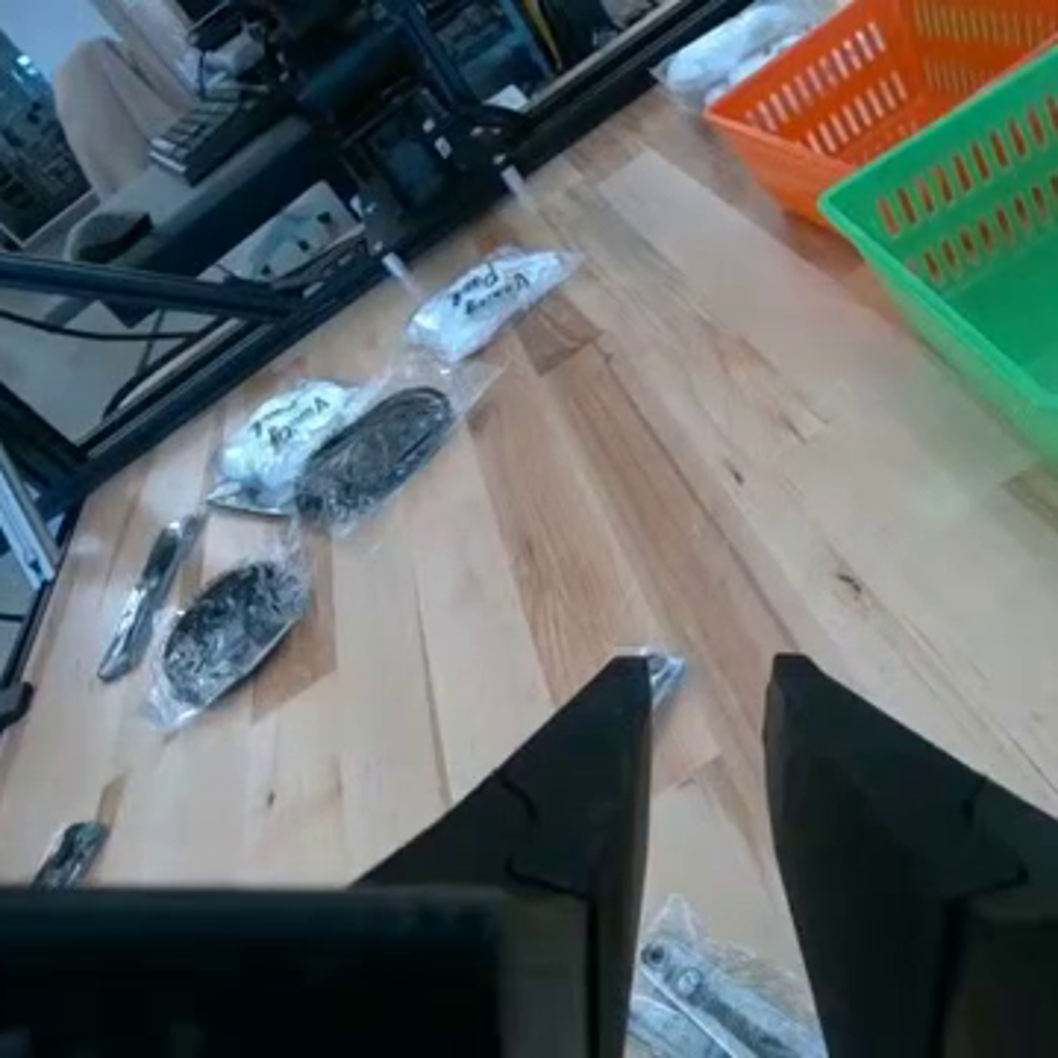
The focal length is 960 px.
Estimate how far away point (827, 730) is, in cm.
8.5
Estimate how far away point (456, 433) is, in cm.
48.7
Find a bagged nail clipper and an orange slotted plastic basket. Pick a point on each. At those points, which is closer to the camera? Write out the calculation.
Bagged nail clipper: at (456, 321), depth: about 53.5 cm
Orange slotted plastic basket: at (900, 57), depth: about 45.6 cm
Comparison: 45.6 < 53.5
Closer to the camera: orange slotted plastic basket
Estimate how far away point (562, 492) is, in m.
0.40
